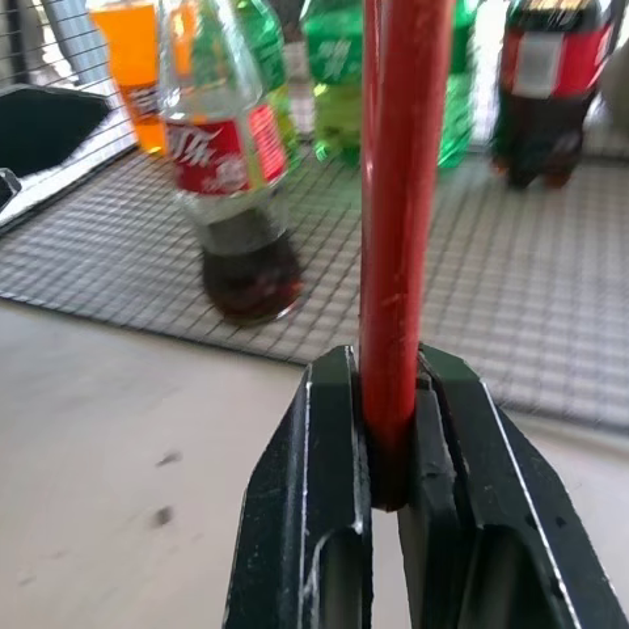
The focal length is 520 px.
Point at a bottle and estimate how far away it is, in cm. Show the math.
Position in the image: (227, 151)
Endpoints: (174, 166), (283, 148)
Size in the image = √((283 − 174)² + (166 − 148)²) = 110 px
Actual size ≈ 4.9 cm
Depth = focal length × actual size ÷ size in the image = 520 × 4.9 ÷ 110 = 23.2 cm
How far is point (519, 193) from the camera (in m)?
0.345
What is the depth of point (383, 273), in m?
0.061
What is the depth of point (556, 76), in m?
0.282
